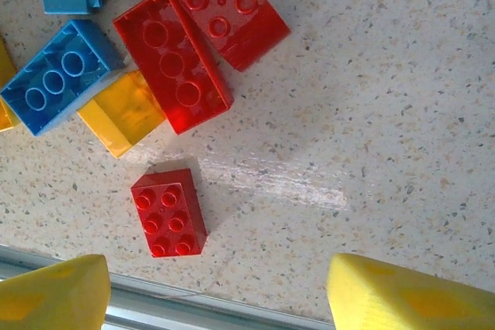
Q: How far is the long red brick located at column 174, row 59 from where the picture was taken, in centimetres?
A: 16.7 centimetres
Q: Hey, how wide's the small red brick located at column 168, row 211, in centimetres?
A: 3.6 centimetres
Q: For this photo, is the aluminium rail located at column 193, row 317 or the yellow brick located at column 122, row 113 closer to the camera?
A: the yellow brick
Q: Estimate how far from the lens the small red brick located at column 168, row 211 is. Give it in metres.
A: 0.199 metres
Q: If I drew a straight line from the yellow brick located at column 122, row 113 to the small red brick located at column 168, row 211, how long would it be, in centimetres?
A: 6.3 centimetres
